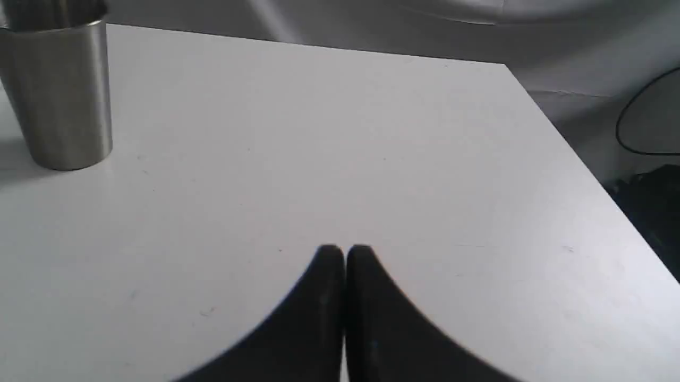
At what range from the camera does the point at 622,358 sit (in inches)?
12.67

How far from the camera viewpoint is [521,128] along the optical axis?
22.93 inches

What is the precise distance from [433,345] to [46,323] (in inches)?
10.66

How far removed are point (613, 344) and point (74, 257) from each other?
0.367 metres

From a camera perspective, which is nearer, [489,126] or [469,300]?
[469,300]

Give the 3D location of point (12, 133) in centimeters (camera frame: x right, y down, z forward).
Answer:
(-27.5, -3.9, 40.0)

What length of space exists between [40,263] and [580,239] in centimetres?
41.7

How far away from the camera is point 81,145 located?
1.221 feet

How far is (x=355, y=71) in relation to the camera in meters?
0.631

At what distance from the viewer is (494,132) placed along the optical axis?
55.8 centimetres

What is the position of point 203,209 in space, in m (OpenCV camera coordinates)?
(-0.105, 0.023, 0.367)

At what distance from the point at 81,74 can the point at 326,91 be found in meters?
0.280

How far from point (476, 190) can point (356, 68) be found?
267 millimetres

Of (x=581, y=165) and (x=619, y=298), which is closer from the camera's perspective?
(x=619, y=298)

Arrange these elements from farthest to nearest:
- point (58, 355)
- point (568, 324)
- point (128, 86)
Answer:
point (128, 86), point (568, 324), point (58, 355)

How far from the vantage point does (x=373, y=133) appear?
507mm

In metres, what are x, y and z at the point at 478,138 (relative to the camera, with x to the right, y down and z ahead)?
(0.156, -0.046, 0.539)

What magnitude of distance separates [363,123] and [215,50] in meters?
0.225

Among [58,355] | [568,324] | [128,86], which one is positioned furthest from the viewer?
[128,86]

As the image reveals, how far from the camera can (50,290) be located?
0.286 metres

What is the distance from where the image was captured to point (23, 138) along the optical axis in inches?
15.60

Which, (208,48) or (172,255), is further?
(208,48)

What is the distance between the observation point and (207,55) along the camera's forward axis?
0.588m
